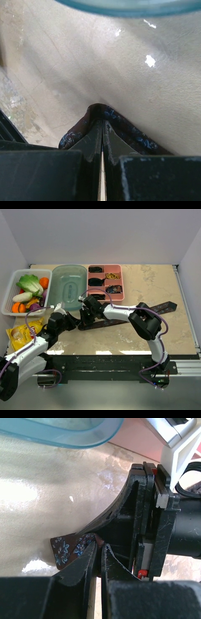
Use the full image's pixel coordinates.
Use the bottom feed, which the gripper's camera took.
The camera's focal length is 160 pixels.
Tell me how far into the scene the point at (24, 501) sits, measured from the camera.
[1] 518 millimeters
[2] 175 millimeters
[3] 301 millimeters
2

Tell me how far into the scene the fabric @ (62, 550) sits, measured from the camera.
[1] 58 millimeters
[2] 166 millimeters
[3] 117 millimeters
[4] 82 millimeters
2

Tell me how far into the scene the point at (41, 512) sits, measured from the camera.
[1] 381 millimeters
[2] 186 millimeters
2

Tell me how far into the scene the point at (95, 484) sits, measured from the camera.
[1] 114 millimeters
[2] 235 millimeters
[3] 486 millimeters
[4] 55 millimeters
2

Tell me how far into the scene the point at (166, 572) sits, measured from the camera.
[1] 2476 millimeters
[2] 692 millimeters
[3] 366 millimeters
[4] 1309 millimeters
3

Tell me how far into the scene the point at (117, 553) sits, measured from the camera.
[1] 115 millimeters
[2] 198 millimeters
1

